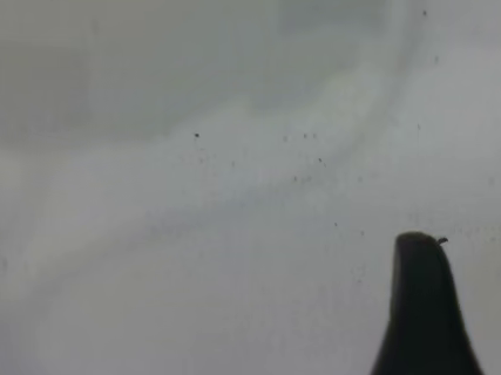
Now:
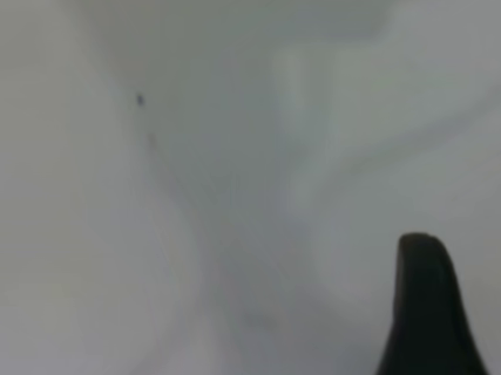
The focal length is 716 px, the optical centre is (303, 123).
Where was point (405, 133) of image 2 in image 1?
[187, 216]
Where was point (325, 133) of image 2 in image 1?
[62, 227]
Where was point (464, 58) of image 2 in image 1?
[268, 109]
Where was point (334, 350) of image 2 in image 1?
out of view
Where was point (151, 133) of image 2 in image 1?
out of view
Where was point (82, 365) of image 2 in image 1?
out of view
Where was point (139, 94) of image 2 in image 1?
out of view
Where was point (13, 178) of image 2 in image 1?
out of view
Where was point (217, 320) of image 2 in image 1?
out of view
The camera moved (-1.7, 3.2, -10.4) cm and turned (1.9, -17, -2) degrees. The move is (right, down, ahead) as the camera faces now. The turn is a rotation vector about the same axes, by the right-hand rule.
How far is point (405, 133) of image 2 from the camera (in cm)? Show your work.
Same point in image 1: (187, 216)
Lens distortion: small
Without the rotation = (187, 216) rotated by (-1.9, 17, 2) degrees = (397, 240)
Shift in y = 240 - 133 = 107 px
Pixels from centre = 240 - 123 = 117 px
Depth = (focal length × move down - pixels from centre × move ahead) / shift = (716 × 3.2 - 117 × (-10.4)) / 107 = (2291.2 - (-1216.8)) / 107 = 3508 / 107 = 32.8 cm
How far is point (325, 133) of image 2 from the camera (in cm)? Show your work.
Same point in image 1: (62, 227)
Lens distortion: small
Without the rotation = (62, 227) rotated by (-1.9, 17, 2) degrees = (279, 241)
Shift in y = 241 - 133 = 108 px
Pixels from centre = 241 - 123 = 118 px
Depth = (focal length × move down - pixels from centre × move ahead) / shift = (716 × 3.2 - 118 × (-10.4)) / 108 = (2291.2 - (-1227.2)) / 108 = 3518.4 / 108 = 32.6 cm
